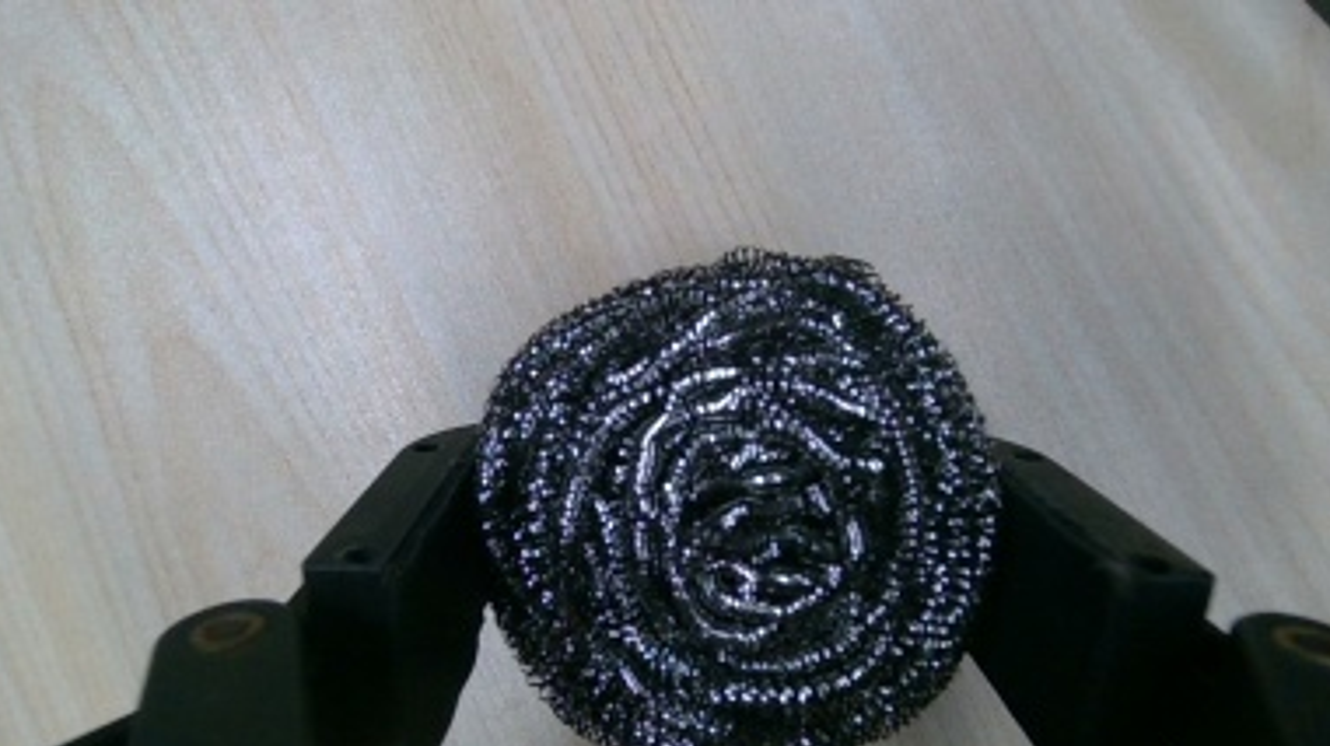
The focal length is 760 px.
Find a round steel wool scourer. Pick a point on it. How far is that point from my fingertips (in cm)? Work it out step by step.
Where the fingertips would meet: pixel (699, 464), depth ≈ 11.2 cm
Round steel wool scourer: pixel (736, 474), depth ≈ 6.7 cm
Forward = object depth − fingertip depth = 6.7 − 11.2 = -4.5 cm
Right of the fingertips ≈ 0.0 cm
Down from the fingertips ≈ -0.2 cm
Total distance = √(forward² + right² + down²) = √((-4.5)² + 0.0² + (-0.2)²) = 4.5 cm
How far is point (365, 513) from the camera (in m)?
0.07
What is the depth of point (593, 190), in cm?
11.4
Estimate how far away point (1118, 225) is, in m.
0.11
